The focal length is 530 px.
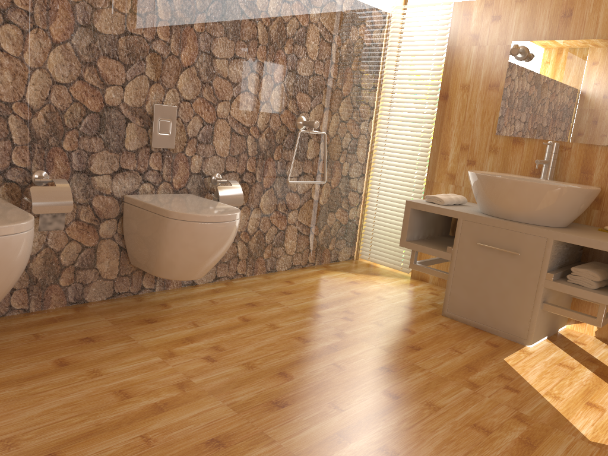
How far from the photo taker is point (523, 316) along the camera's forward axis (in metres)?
2.53

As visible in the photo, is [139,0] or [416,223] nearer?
[139,0]

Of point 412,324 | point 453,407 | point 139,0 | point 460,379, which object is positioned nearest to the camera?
point 453,407

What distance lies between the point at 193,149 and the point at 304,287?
1.01 m

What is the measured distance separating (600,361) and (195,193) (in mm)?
2105

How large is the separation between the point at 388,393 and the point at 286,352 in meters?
0.46

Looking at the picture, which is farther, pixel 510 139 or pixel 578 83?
pixel 510 139

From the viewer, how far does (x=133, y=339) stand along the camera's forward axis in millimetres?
2108

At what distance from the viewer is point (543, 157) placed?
290 cm

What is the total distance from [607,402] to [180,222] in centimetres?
182

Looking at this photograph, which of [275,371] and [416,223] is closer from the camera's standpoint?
[275,371]

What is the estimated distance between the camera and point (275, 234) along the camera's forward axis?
3.18m

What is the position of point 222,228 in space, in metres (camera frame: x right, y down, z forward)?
(-0.34, 0.00, 2.22)

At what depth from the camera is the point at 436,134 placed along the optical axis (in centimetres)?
334

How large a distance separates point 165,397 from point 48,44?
1.42m

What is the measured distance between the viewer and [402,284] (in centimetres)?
334

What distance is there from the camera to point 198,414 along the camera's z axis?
1.64 meters

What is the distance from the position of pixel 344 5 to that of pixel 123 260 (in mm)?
1981

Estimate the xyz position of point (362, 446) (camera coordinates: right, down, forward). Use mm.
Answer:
(174, 651, 1567)

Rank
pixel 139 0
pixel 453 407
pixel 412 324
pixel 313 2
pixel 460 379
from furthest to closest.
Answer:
1. pixel 313 2
2. pixel 412 324
3. pixel 139 0
4. pixel 460 379
5. pixel 453 407

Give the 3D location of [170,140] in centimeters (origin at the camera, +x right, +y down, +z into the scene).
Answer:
(-64, -42, 251)

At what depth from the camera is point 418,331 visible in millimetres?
2556

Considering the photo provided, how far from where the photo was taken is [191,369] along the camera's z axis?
1.92 metres
